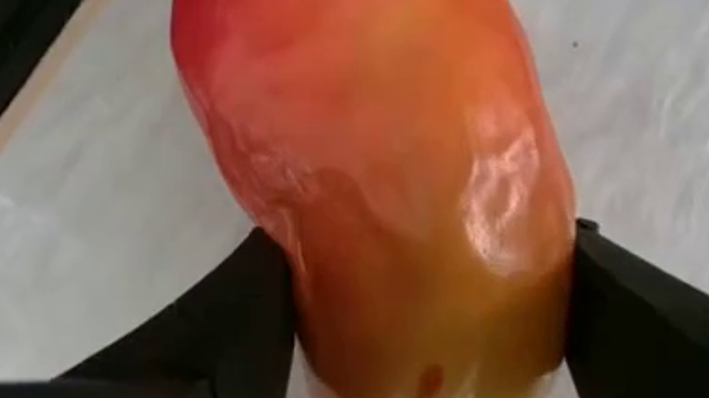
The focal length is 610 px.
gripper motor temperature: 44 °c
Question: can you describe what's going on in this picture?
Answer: a glossy, rounded object that fades from red to orange and yellow fills the middle of the view, with a dark gripper finger on each side of its lower part. behind it is a pale, whitish-grey surface, with a tan strip and a dark area in the top left corner.

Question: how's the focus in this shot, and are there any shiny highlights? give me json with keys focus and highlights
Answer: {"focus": "soft and a bit blurry", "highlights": true}

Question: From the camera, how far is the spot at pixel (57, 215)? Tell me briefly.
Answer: It's roughly 14.5 cm from the lens.

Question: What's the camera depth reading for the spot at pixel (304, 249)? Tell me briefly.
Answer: 9.2 cm from the camera.

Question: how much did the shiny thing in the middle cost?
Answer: i can't tell its price from a photo.

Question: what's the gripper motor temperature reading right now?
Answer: the gripper motor is reading 44 °c.

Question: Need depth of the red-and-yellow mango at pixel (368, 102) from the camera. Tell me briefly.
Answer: About 8.6 cm from the camera.

